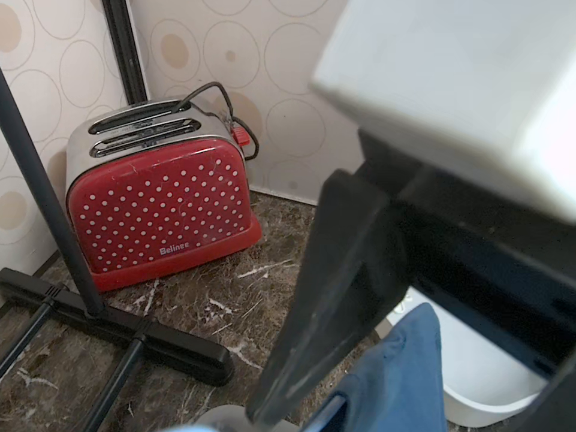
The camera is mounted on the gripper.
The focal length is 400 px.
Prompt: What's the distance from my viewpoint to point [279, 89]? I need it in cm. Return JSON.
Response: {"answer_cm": 67.9}

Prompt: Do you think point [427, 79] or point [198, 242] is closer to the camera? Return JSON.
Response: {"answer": "point [427, 79]"}

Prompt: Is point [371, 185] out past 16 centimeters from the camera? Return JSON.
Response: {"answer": false}

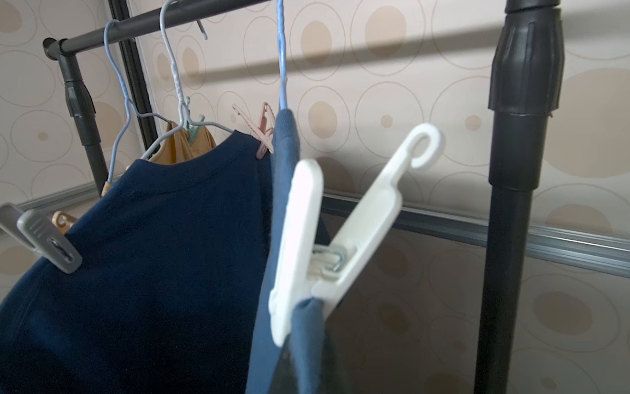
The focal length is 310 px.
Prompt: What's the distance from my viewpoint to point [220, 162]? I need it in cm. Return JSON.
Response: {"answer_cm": 34.6}

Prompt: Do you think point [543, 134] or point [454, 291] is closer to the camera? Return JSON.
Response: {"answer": "point [543, 134]"}

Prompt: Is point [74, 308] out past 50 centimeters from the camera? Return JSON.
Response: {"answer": false}

